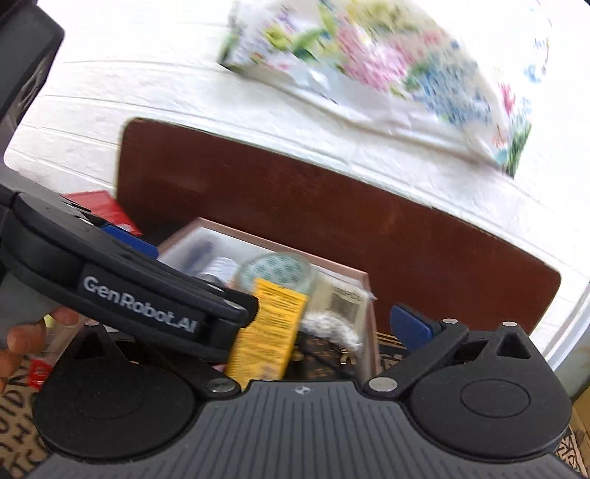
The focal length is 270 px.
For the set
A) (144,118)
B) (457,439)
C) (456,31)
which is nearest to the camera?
(457,439)

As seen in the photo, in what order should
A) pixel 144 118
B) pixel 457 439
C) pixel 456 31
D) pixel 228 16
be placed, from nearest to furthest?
pixel 457 439
pixel 456 31
pixel 228 16
pixel 144 118

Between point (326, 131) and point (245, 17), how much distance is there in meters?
0.193

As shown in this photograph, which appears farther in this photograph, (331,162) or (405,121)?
(331,162)

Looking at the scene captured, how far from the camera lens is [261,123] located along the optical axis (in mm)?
362

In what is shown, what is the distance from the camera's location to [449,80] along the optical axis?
10.47 inches

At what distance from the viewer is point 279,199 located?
377 mm

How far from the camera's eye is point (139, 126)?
358 mm

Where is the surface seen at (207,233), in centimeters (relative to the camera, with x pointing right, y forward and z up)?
(-13.7, 38.1, 0.9)

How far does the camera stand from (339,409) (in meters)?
0.050

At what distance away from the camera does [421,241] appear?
37.5 centimetres

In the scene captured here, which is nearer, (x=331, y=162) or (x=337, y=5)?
(x=337, y=5)

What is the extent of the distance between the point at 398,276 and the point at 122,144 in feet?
1.629

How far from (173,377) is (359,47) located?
0.358m

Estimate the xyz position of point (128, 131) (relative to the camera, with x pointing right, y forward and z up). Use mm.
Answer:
(-285, 362, 177)

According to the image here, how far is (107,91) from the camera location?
346 mm

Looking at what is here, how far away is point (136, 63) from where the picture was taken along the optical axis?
0.328 meters

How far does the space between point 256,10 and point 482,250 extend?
0.465 m

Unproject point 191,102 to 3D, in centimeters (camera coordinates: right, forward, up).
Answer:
(-16.7, 35.4, 20.6)

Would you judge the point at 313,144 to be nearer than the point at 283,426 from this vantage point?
No

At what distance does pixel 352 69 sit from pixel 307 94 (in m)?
0.071

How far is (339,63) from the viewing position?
295 mm

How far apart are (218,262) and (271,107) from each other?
222 mm
